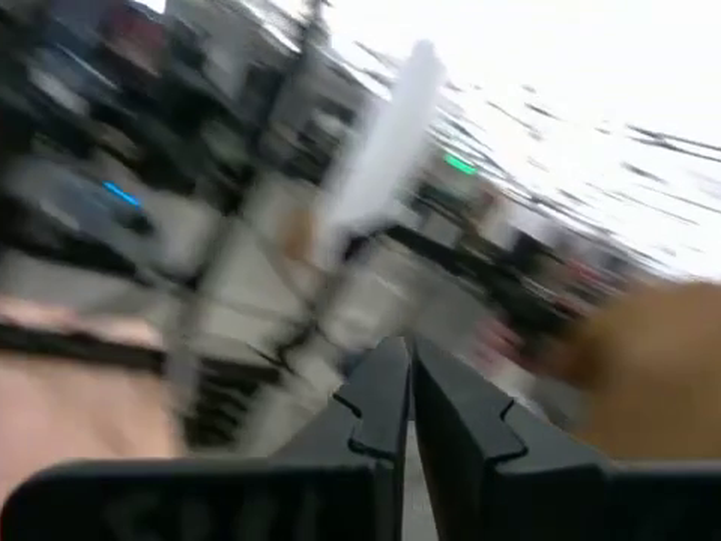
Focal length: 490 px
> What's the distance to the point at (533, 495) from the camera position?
0.048 metres
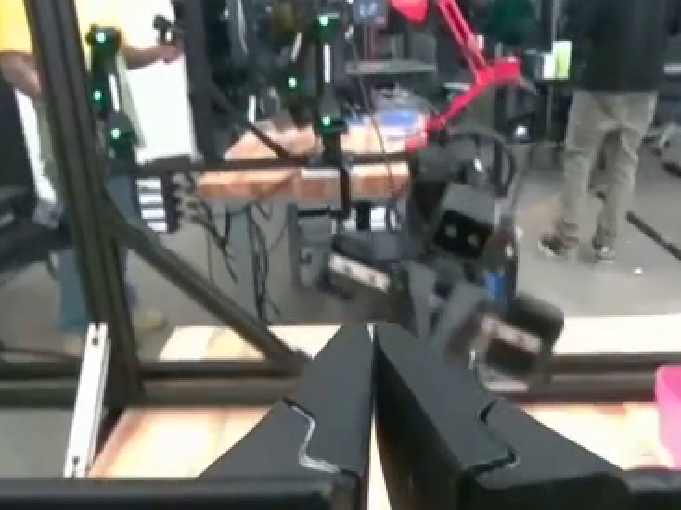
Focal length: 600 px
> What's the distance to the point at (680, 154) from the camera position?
4.586 metres
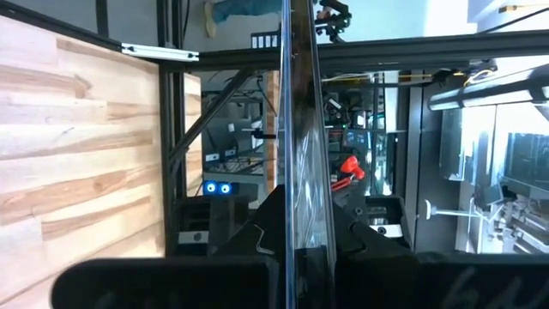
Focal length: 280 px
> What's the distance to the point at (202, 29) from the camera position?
2.389 metres
